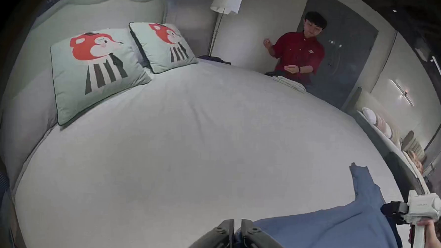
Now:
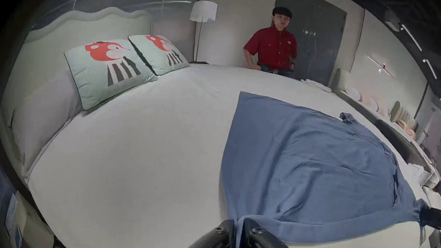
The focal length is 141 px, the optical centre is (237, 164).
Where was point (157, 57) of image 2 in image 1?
[158, 50]
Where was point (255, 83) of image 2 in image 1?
[267, 104]
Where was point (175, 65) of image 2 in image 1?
[179, 61]
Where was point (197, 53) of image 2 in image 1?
[213, 46]
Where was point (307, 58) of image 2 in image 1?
[329, 70]
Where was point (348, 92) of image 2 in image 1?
[365, 114]
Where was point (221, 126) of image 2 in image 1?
[192, 212]
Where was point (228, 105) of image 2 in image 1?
[216, 156]
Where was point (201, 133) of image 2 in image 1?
[161, 225]
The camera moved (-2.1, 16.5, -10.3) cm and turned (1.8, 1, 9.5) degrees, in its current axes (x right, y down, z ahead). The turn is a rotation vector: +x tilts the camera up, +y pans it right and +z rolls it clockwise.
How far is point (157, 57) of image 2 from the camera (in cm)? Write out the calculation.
Match in image 1: (158, 50)
Lens distortion: too large to triangulate
Depth by eye ≈ 63.1 cm
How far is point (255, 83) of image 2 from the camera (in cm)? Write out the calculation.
Match in image 1: (267, 104)
Lens distortion: too large to triangulate
Depth by eye ≈ 62.7 cm
